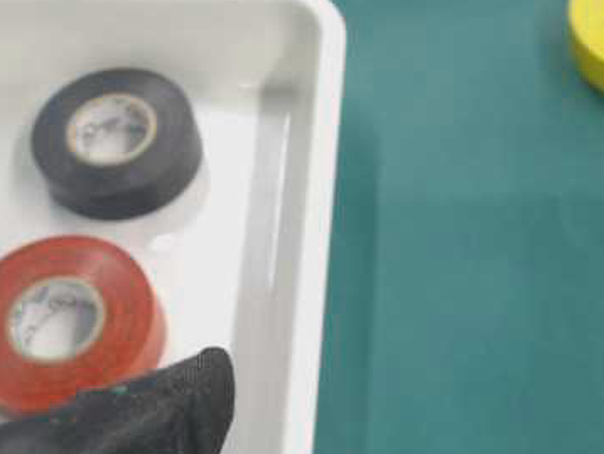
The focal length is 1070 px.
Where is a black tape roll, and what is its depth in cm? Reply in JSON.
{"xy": [117, 145], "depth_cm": 46.6}
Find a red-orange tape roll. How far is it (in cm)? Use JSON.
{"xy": [61, 319], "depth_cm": 42.4}
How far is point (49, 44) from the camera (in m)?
0.469
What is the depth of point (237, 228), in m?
0.445
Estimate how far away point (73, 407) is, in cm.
13.1
